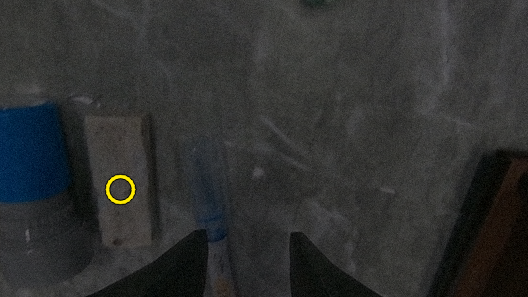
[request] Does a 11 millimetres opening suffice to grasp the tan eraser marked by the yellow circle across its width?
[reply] No.
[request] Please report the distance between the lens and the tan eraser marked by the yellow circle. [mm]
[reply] 142 millimetres.
